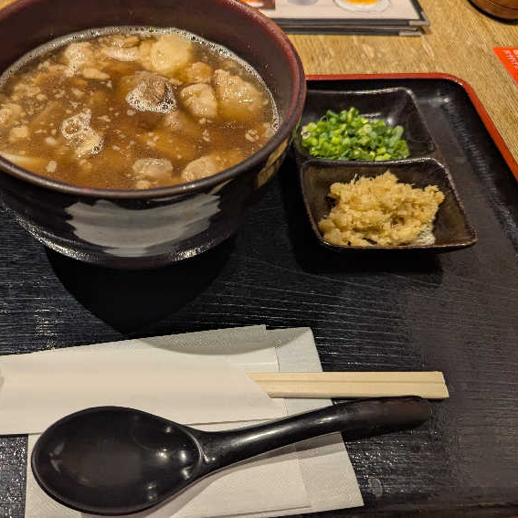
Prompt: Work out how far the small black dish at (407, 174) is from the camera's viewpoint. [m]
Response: around 0.378 m

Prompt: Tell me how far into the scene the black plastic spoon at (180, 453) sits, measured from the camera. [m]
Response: around 0.263 m

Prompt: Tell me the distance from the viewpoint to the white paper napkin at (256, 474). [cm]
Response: around 26.3 cm

